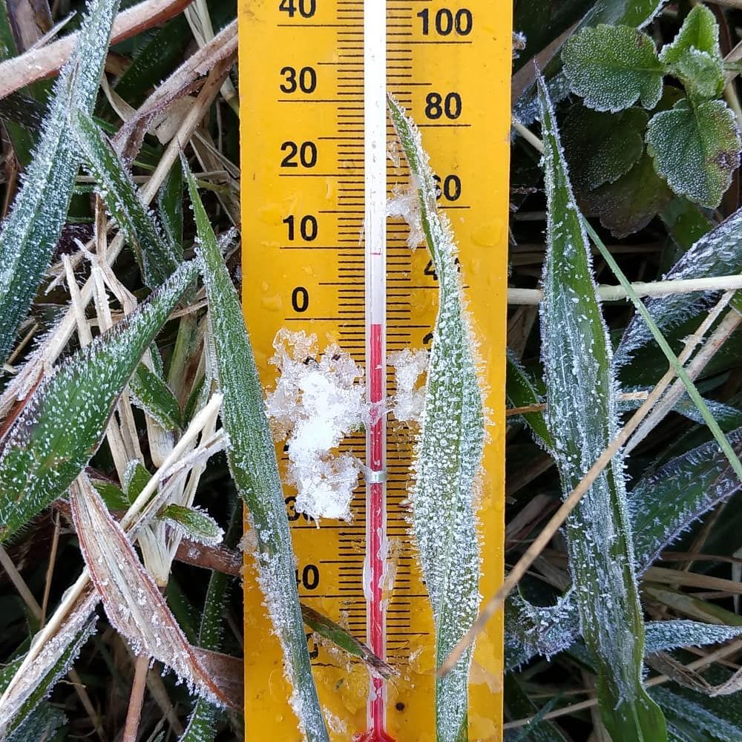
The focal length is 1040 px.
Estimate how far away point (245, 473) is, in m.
0.151
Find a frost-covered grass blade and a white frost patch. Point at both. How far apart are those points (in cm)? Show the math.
Frost-covered grass blade: at (134, 592), depth ~ 15.0 cm
White frost patch: at (317, 421), depth ~ 16.5 cm
Gap in the image plane ~ 3.5 cm
Depth gap = 16.5 - 15.0 = 1.5 cm
Distance = sqrt(gap in the image plane**2 + depth gap**2) = sqrt(3.5**2 + 1.5**2) = 3.8 cm
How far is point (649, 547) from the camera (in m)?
0.167
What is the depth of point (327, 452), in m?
0.167
